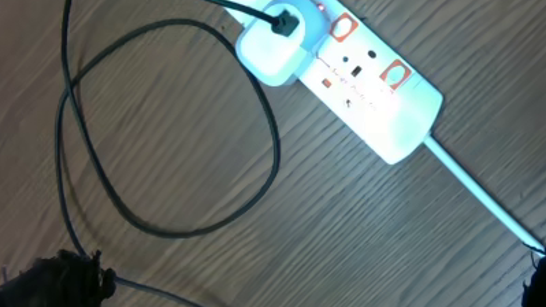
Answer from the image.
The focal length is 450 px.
Quick one: fingertip distance to the red switches at pixel (342, 32)? No need to be exact.
265 mm
